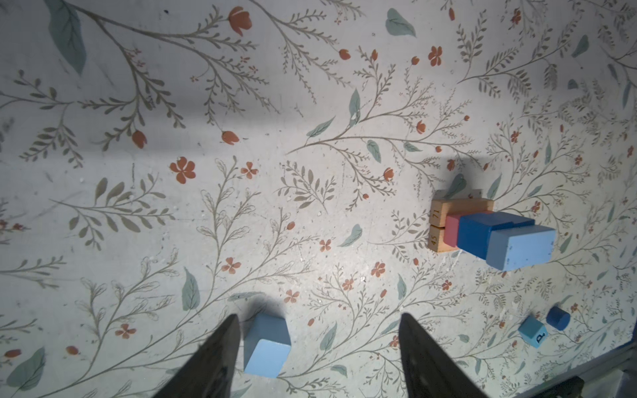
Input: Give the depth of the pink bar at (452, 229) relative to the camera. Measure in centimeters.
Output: 22.6 centimetres.
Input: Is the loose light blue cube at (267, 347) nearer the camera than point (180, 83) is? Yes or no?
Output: No.
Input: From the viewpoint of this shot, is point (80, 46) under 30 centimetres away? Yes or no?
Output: Yes.
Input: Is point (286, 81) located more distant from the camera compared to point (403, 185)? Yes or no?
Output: No.
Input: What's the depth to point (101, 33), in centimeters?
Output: 13.5 centimetres.
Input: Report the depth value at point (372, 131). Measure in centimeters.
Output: 20.4 centimetres.
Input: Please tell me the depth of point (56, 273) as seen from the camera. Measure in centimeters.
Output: 15.1 centimetres.
